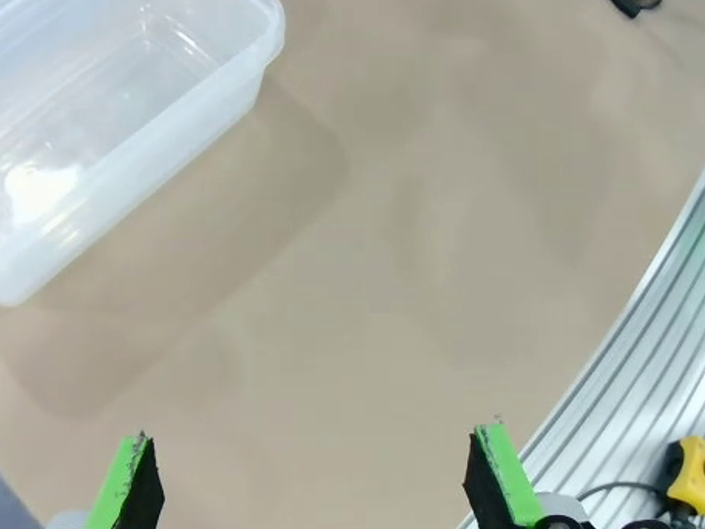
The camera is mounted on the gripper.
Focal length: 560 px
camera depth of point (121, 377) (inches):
15.7
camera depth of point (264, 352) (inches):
16.8
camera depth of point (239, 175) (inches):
18.5
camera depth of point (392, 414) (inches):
16.9
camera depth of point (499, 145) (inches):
20.9
